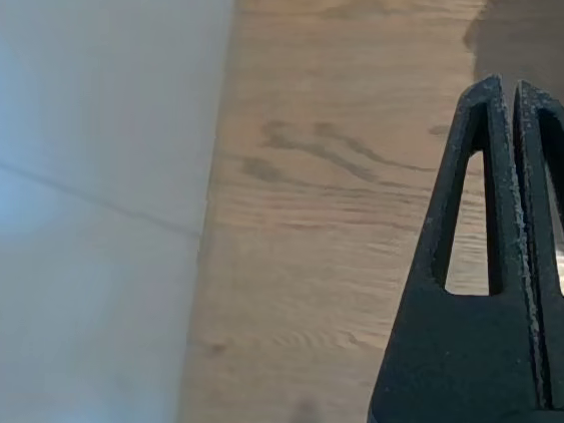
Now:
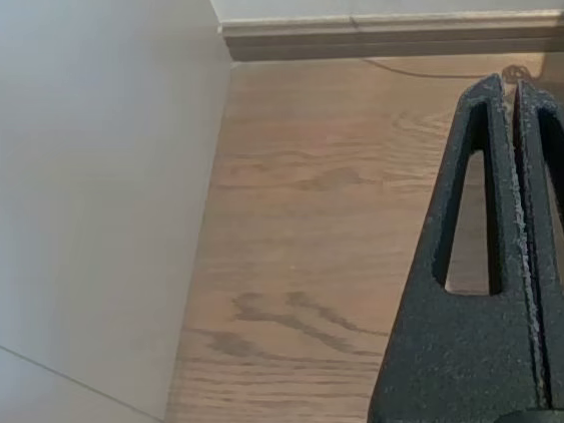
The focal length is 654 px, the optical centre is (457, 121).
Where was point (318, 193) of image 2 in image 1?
[344, 23]
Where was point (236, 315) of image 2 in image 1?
[266, 142]
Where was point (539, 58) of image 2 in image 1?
out of view
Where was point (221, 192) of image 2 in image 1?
[246, 19]
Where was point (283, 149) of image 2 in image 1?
out of view
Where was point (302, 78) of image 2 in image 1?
out of view
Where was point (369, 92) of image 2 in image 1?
out of view
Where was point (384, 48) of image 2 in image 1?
out of view
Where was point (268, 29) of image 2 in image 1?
out of view
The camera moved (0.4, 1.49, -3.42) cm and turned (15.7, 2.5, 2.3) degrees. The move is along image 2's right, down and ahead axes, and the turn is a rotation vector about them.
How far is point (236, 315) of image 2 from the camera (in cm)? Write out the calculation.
Match in image 1: (266, 142)
Lens distortion: small
With the camera's turn undone = (266, 142) rotated by (-15.7, -2.5, -2.3) degrees = (229, 338)
Shift in y = 338 - 315 = 23 px
Pixels from centre = 338 - 121 = 217 px
Depth = (focal length * move down - pixels from centre * move ahead) / shift = (654 * 1.49 - 217 * (-3.42)) / 23 = (974.46 - (-742.14)) / 23 = 1716.6 / 23 = 74.6 cm
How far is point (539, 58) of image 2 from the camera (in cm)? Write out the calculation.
Match in image 1: out of view, so can't triangulate
Depth by eye ~ 96.1 cm
